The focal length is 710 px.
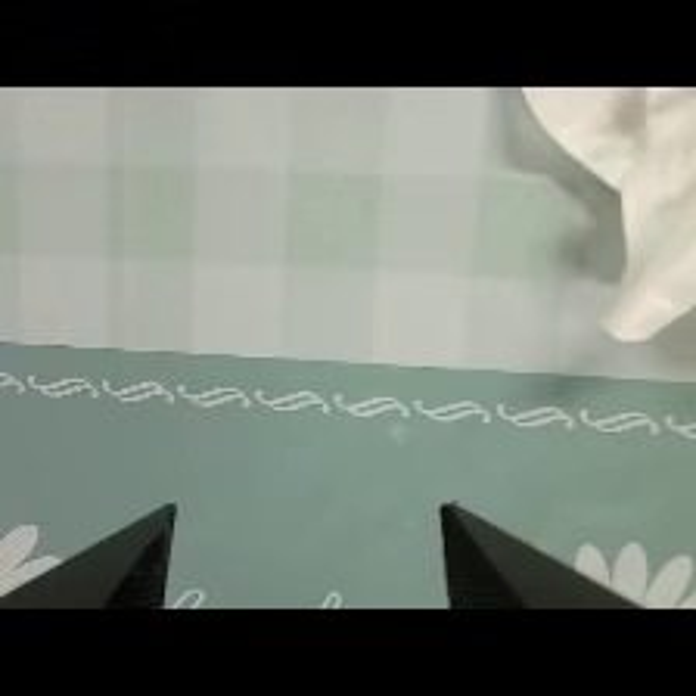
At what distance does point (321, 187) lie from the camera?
307 mm

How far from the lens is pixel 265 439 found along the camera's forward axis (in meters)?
0.327

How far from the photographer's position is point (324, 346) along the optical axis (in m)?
0.318

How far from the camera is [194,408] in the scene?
0.328 meters

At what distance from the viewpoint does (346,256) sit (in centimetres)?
31.1

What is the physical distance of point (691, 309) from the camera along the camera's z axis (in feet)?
0.984

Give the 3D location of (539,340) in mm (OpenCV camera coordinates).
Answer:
(102, -20, 308)

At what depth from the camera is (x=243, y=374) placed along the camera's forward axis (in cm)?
32.4

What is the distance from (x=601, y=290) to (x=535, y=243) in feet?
0.112

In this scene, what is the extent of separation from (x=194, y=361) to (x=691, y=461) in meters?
0.223

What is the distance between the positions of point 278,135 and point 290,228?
1.55 inches

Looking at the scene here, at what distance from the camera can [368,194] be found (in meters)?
0.305

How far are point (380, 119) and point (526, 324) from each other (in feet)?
0.352

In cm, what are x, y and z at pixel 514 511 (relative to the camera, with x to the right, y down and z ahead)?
(9.5, 5.6, 32.0)

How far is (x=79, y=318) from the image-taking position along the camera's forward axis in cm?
32.7

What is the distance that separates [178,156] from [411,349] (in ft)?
0.434

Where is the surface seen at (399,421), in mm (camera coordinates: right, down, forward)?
(44, 15, 320)

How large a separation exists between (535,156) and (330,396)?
5.23 inches
